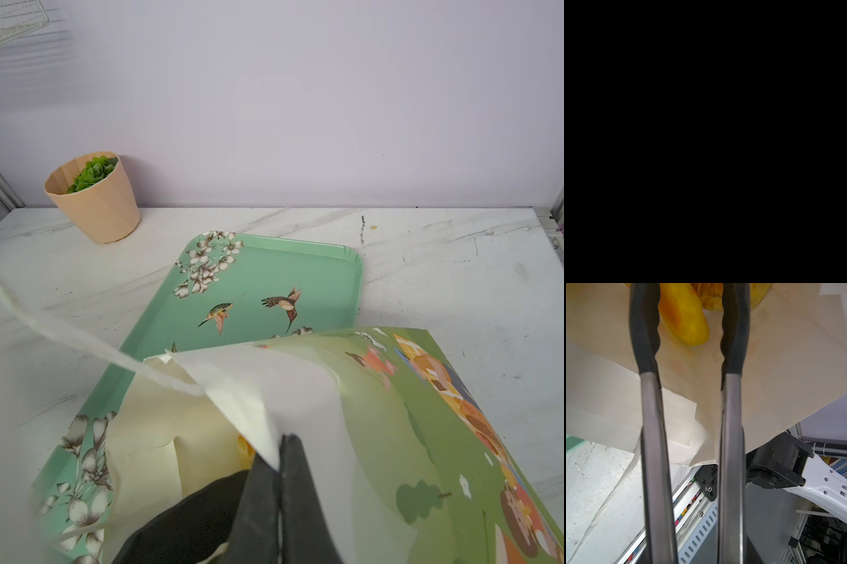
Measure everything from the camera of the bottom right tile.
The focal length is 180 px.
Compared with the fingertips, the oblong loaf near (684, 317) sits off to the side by 1.4cm left.
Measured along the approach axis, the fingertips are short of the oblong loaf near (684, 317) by 16.3cm.
